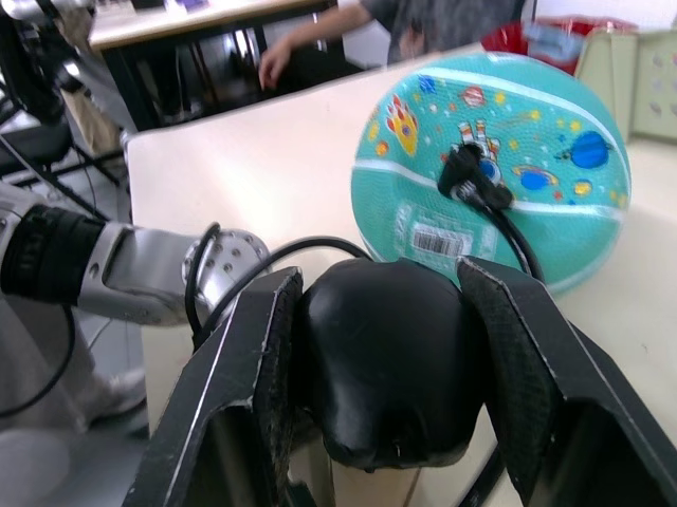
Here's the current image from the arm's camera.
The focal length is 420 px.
[request] Which of these is closer to the viewer: the point at <579, 262> or the black handle located at <387, 358>?
a. the black handle located at <387, 358>
b. the point at <579, 262>
[reply] a
[request] What's the camera's distance to the point at <640, 127>?
a. 21.3 cm
b. 43.2 cm
c. 10.5 cm
[reply] b
[request] Any idea how far the black handle located at <387, 358> is from the point at <396, 189>?
a. 35.5 cm
b. 17.8 cm
c. 8.9 cm
[reply] b
[request] Judging from the image, how far is the point at <579, 262> from the point at <401, 95>?
a. 14.2 cm
b. 19.9 cm
[reply] a
